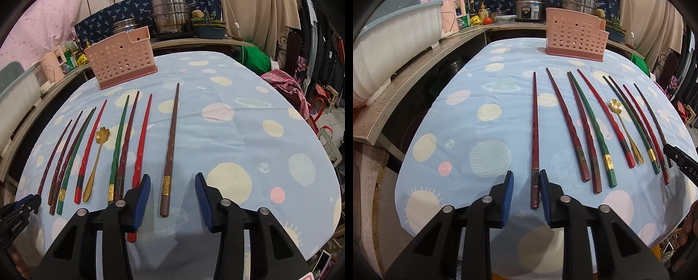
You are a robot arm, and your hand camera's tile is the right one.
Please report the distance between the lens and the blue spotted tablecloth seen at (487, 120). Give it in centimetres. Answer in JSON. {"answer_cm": 17.1}
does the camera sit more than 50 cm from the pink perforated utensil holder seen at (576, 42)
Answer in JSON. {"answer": false}
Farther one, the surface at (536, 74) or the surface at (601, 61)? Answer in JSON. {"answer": "surface at (601, 61)"}
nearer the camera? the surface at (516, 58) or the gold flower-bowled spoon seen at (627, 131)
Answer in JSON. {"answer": "gold flower-bowled spoon seen at (627, 131)"}
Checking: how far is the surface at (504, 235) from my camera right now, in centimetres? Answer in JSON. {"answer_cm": 9.5}
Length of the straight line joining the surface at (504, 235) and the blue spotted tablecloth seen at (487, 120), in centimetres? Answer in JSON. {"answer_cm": 13.8}
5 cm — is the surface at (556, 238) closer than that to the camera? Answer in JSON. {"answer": false}
